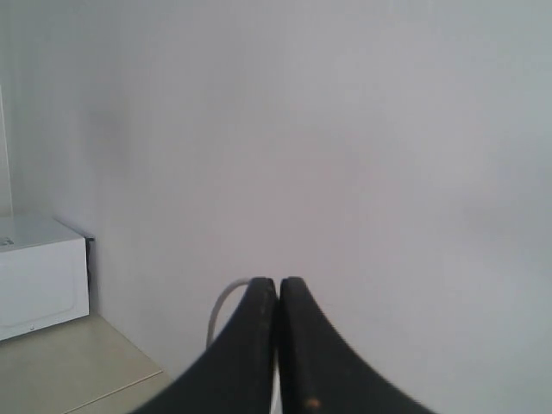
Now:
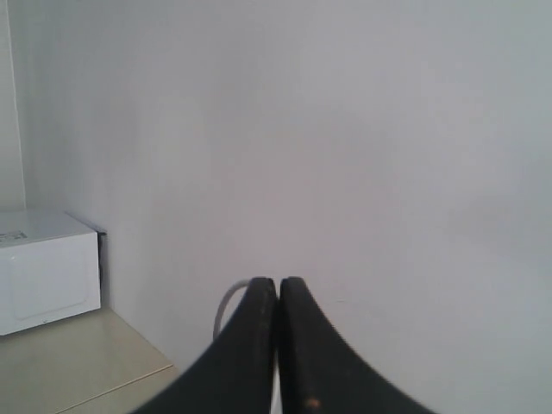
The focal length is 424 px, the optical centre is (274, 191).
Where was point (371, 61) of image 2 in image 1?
[359, 66]
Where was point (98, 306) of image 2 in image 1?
[87, 313]
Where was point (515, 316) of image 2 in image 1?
[503, 317]
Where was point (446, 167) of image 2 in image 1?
[433, 170]
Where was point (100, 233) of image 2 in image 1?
[88, 239]
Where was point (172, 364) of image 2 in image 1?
[163, 370]
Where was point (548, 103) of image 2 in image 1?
[532, 107]
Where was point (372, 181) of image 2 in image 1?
[361, 184]
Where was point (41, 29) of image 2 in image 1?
[28, 34]
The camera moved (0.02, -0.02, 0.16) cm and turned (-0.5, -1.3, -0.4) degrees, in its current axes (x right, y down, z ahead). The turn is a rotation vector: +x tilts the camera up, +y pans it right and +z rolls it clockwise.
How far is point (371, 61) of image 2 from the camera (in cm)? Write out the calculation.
In image 1: (359, 66)
Lens distortion: small
With the camera's turn undone = (359, 66) rotated by (0.5, 1.3, 0.4) degrees = (370, 62)
Parallax in x = 370 - 371 = -1 px, too small to triangulate
Depth ~ 53.0 cm
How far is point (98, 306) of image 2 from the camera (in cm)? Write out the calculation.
In image 1: (87, 313)
Lens distortion: small
With the camera's turn undone = (87, 313) rotated by (0.5, 1.3, 0.4) degrees = (98, 307)
Parallax in y = 307 - 306 = 1 px, too small to triangulate
Depth ~ 132.8 cm
